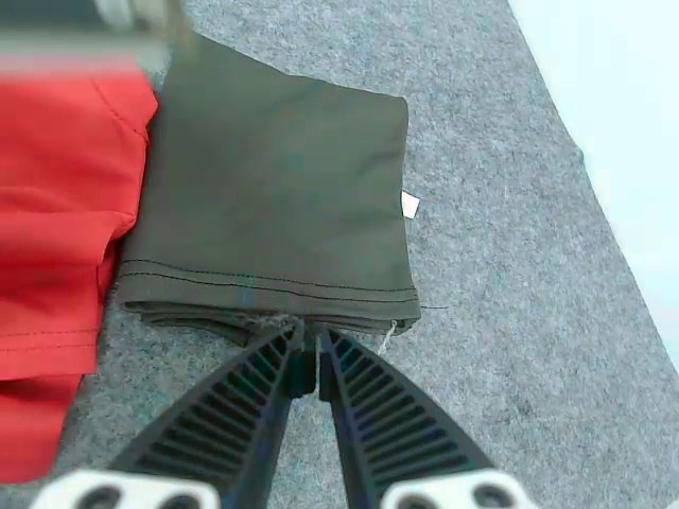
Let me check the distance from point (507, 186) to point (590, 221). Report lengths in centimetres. Just about 10.1 centimetres.
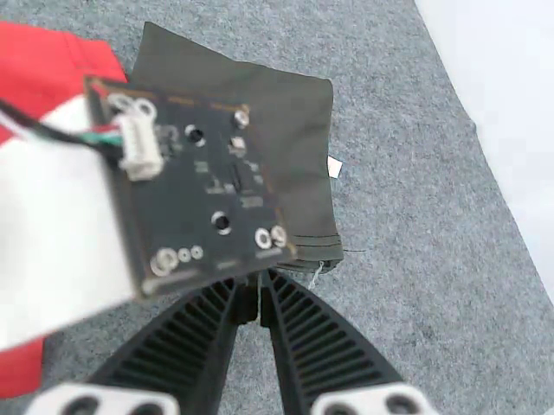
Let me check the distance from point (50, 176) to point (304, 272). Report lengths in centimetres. Just about 22.4 centimetres.
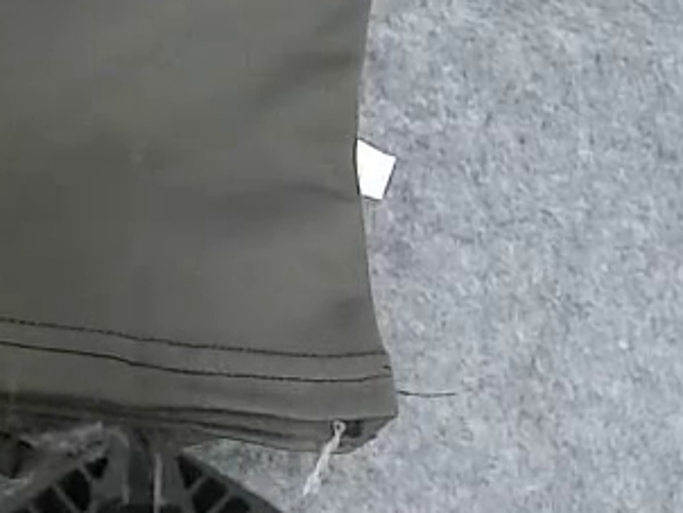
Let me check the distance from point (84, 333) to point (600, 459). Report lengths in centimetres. Just about 19.4 centimetres.
